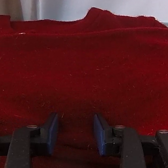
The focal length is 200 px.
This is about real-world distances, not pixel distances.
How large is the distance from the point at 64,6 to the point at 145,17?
0.158 meters

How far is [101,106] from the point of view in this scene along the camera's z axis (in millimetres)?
148

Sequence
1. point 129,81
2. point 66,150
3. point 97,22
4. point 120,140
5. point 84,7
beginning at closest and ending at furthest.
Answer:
point 120,140 → point 66,150 → point 129,81 → point 97,22 → point 84,7

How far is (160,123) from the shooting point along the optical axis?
0.441 feet

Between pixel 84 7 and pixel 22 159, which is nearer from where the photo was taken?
pixel 22 159

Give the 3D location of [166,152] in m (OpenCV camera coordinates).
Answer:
(0.033, 0.028, 0.073)

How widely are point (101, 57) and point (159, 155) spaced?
0.391 ft

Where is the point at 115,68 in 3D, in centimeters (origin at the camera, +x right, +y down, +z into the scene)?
(2.7, -1.4, 17.3)

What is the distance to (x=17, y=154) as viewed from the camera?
0.070 m

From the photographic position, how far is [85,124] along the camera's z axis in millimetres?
143

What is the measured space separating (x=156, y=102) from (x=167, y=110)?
1.1 cm

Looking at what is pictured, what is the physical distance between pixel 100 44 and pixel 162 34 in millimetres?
73

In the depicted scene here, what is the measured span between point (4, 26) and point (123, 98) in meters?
0.264

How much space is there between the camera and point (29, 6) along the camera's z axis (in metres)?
0.367

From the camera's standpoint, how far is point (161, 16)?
350mm

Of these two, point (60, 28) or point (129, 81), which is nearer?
point (129, 81)

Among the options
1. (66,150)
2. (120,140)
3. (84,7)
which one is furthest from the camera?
(84,7)

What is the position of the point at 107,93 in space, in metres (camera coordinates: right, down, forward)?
(0.019, 0.007, 0.155)

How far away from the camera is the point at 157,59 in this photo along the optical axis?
0.578ft

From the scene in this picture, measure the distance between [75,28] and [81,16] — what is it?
0.084 metres

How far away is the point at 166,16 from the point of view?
34.8cm

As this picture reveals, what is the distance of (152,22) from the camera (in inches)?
10.51
